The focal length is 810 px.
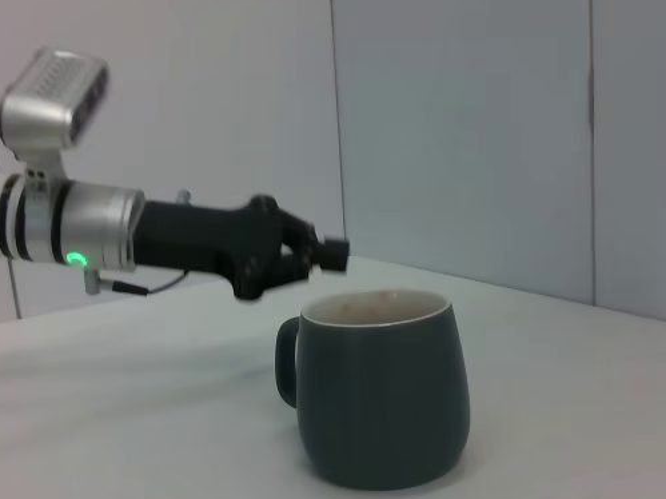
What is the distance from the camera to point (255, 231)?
54.5 centimetres

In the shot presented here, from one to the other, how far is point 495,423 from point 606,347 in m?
0.169

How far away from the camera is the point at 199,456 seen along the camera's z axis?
1.552 feet

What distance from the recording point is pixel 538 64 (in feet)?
2.396

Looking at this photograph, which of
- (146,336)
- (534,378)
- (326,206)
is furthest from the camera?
(326,206)

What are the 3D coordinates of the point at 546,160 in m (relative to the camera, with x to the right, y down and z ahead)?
(0.194, -0.081, 0.744)

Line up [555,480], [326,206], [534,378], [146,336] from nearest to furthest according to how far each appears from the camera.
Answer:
[555,480] < [534,378] < [146,336] < [326,206]

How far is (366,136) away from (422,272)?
0.180 m

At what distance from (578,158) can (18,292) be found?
56.9 centimetres

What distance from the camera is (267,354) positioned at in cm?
66.1

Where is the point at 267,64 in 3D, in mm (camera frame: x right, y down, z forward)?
(-76, -214, 942)

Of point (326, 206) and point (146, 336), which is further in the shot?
point (326, 206)

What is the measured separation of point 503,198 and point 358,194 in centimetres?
24.5

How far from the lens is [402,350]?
16.17 inches

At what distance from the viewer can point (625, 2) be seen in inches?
25.41

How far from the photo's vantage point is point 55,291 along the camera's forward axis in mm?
860

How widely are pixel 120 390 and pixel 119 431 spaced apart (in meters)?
0.082

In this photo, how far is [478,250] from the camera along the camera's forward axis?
2.759ft

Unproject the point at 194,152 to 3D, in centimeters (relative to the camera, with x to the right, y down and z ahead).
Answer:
(-15.6, -10.9, 91.2)

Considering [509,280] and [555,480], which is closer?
[555,480]

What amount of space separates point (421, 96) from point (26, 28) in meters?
0.403

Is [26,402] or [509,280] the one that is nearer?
[26,402]

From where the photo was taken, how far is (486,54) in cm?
78.1
